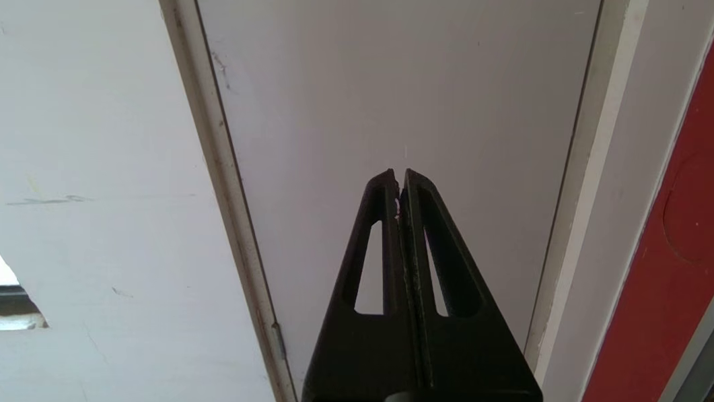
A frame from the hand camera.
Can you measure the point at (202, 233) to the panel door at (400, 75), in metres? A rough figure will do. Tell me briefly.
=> The Euclidean distance from the point at (202, 233) to the panel door at (400, 75) measures 0.40 m.
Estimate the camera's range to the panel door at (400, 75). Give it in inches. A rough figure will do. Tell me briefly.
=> The estimated depth of the panel door at (400, 75) from the camera is 23 in.
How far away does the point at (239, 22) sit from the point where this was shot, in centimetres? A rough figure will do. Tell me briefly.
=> The distance from the camera to the point at (239, 22) is 56 cm.
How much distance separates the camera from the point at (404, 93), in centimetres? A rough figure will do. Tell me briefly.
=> Relative to the camera, the point at (404, 93) sits at a depth of 61 cm.
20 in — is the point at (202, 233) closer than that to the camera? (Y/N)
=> N.
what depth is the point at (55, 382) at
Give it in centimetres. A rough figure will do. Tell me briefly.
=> The point at (55, 382) appears at a camera distance of 97 cm.
